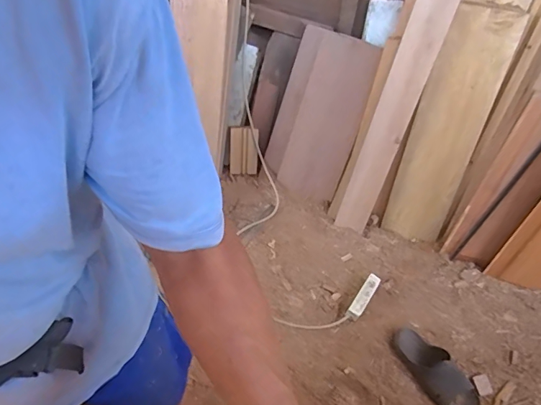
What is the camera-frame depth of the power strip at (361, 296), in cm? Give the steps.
Opposite edges: (376, 275), (351, 316)
Real size across the line of sight ≈ 14.8 cm
Size in pixels = √((376 − 351)² + (316 − 275)²) = 48 px
Focal length ≈ 440 px
Depth = focal length × real size / size in pixels = 440 × 14.8 / 48 = 135.7 cm
